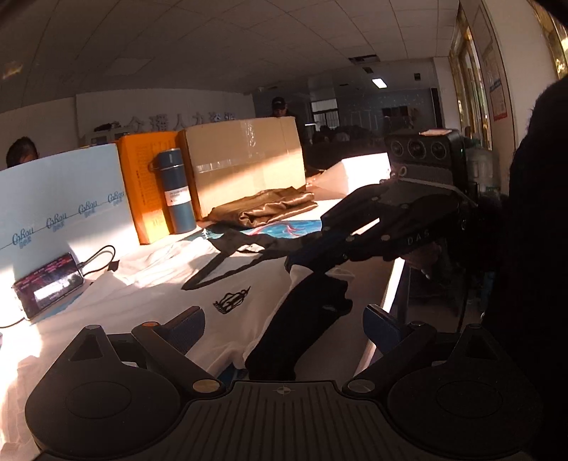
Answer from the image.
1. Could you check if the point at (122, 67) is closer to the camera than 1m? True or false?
False
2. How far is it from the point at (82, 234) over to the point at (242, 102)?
Just about 6.45m.
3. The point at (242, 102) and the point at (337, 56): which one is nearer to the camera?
the point at (337, 56)
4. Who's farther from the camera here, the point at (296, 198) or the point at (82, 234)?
It's the point at (296, 198).
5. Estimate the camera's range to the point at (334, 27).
Roughly 2.76m from the viewpoint.
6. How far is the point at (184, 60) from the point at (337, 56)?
Around 2.74m, point to point.
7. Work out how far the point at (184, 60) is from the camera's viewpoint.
Close to 3.14m.
